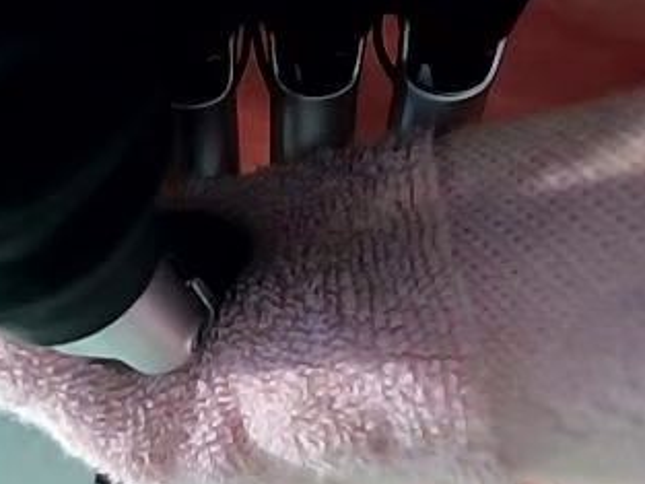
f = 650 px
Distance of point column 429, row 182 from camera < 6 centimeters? No.
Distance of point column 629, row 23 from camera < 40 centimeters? Yes.
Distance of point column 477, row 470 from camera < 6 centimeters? No.
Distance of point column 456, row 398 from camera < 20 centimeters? Yes.
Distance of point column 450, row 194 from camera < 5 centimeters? No.
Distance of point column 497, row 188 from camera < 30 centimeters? Yes.
